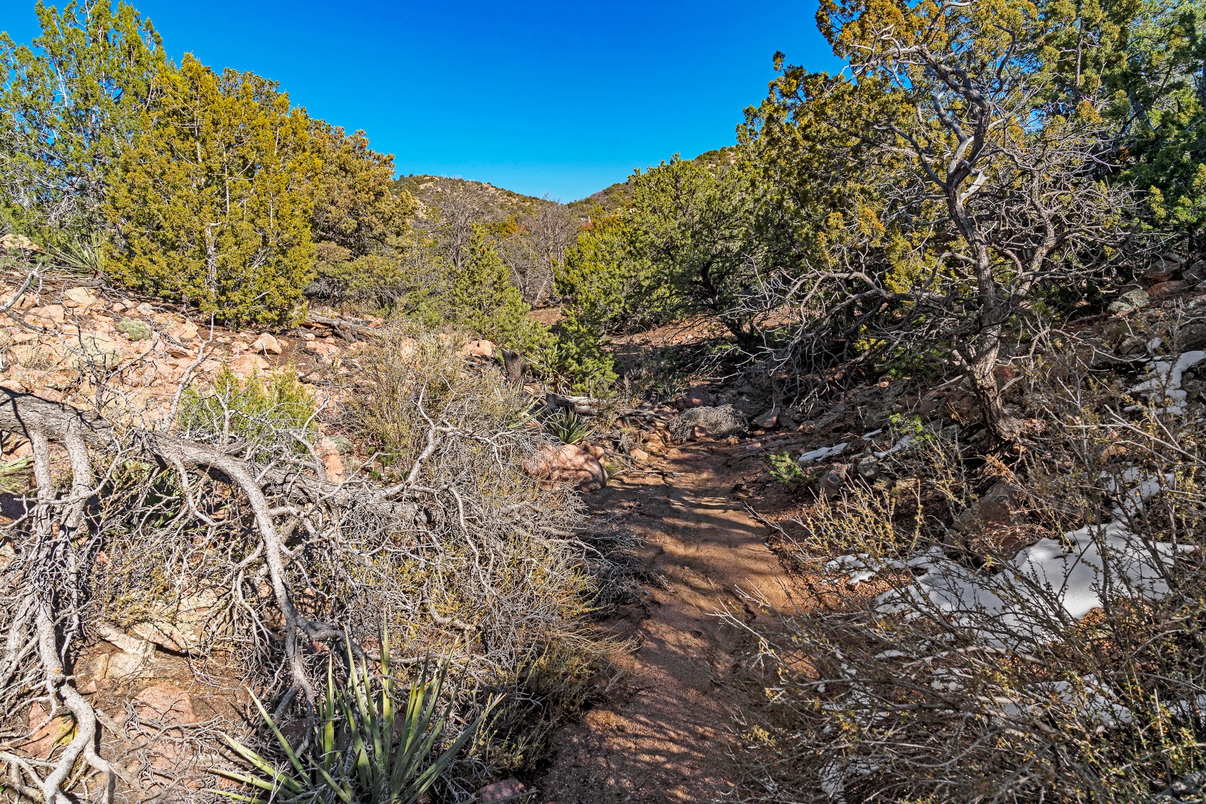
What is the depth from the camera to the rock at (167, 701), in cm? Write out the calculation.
Edge pixels: (132, 701), (193, 711)
Actual size across the view ≈ 35.0 cm
Apparent size = √((193 − 132)² + (711 − 701)²) = 62 px
Focal length ≈ 520 px
Distance = focal length × actual size / apparent size = 520 × 35.0 / 62 = 293.5 cm
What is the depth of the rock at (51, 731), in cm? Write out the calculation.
Edge pixels: (39, 703), (25, 756)
Actual size across the view ≈ 26.7 cm
Apparent size = √((39 − 25)² + (756 − 703)²) = 55 px
Distance = focal length × actual size / apparent size = 520 × 26.7 / 55 = 252.4 cm
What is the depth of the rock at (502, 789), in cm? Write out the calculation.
Edge pixels: (478, 799), (523, 785)
Actual size across the view ≈ 26.7 cm
Apparent size = √((523 − 478)² + (799 − 785)²) = 47 px
Distance = focal length × actual size / apparent size = 520 × 26.7 / 47 = 295.4 cm
